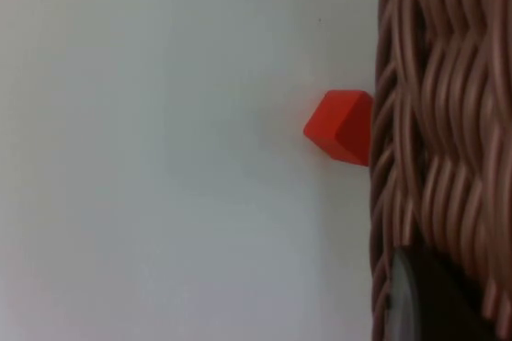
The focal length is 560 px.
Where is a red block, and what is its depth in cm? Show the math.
Position in the image: (339, 126)
Opposite edges: (335, 159), (339, 90)
Size in pixels = √((339 - 335)² + (159 - 90)²) = 69 px
Physical size ≈ 3.9 cm
Distance from the camera = focal length × physical size / size in pixels = 560 × 3.9 / 69 = 31.7 cm
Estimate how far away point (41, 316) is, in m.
0.263
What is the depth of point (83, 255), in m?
0.270
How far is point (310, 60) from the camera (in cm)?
31.7
